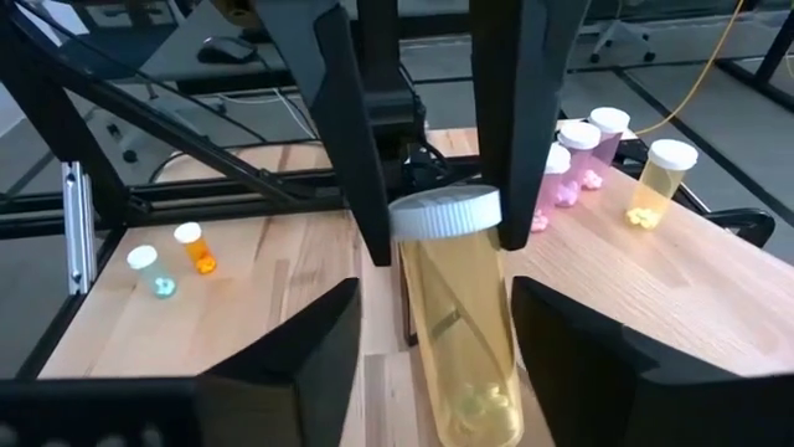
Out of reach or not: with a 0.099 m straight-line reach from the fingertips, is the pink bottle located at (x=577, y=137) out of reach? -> Yes
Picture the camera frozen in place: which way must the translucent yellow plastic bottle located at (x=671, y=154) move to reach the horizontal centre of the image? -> left
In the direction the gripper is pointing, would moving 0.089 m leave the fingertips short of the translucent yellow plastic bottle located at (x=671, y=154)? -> Yes
